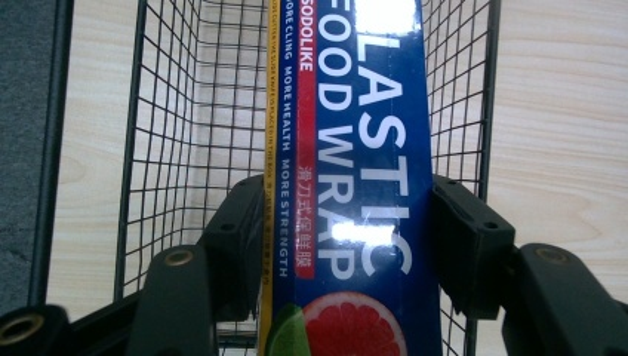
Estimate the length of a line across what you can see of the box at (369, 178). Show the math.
Physical size ≈ 4.5 cm
Edge pixels: (265, 178), (430, 178)
Apparent size = 430 - 265 = 165 px
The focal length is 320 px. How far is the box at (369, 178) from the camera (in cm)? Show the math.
Distance = focal length × physical size / apparent size = 320 × 4.5 / 165 = 8.7 cm
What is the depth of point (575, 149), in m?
0.222
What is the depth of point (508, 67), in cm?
21.7
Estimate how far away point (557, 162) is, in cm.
22.1
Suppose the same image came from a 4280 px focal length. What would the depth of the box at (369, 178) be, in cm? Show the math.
Distance = focal length × physical size / apparent size = 4280 × 4.5 / 165 = 116.7 cm
